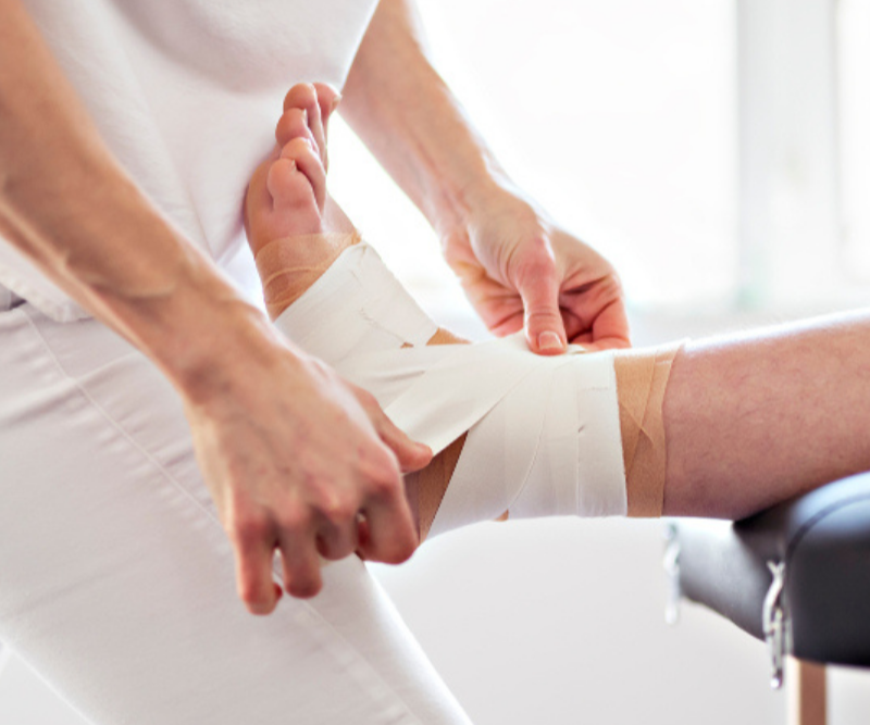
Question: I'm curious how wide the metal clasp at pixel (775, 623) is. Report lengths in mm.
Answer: approx. 14 millimetres

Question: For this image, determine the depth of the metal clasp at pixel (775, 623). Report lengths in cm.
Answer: approx. 90.5 centimetres

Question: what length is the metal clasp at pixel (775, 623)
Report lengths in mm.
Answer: approx. 75 millimetres

